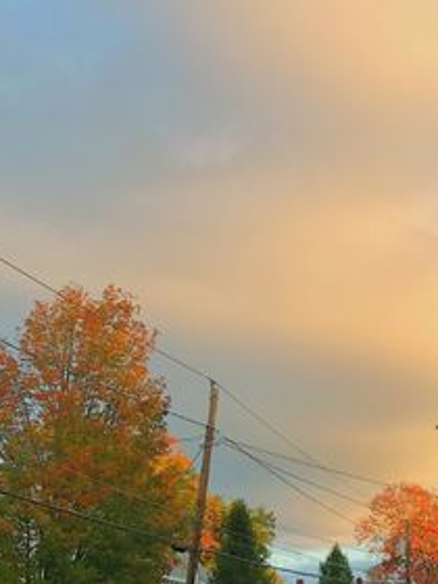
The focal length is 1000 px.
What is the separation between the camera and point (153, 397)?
30729 millimetres

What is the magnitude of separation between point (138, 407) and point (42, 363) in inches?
124

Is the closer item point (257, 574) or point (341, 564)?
point (257, 574)

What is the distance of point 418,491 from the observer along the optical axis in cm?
6395

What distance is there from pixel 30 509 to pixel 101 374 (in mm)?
4380

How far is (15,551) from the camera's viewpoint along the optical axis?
27808 millimetres

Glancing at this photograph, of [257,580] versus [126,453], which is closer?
[126,453]

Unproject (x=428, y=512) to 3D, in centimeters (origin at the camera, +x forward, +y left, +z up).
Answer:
(6374, -1341, -1404)

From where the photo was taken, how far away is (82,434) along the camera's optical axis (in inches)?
1122

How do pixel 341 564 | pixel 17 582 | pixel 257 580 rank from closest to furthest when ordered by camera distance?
1. pixel 17 582
2. pixel 257 580
3. pixel 341 564

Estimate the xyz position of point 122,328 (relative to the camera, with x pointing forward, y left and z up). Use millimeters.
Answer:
(30639, 2902, -1091)

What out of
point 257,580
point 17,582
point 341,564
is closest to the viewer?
point 17,582

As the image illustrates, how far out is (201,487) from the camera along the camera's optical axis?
30.6m

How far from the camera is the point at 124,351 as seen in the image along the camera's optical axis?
30335 millimetres

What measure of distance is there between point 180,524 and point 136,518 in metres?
3.00

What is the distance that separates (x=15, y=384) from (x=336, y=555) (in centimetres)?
3768

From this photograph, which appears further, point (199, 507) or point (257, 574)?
point (257, 574)

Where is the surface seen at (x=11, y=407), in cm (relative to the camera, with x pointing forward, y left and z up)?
(2893, 581, -324)

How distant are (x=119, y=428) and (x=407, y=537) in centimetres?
2823

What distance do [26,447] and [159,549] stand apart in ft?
18.1

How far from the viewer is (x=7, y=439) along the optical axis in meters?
28.7

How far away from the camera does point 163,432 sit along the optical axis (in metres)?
31.4

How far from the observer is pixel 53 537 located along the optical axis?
27.9 m
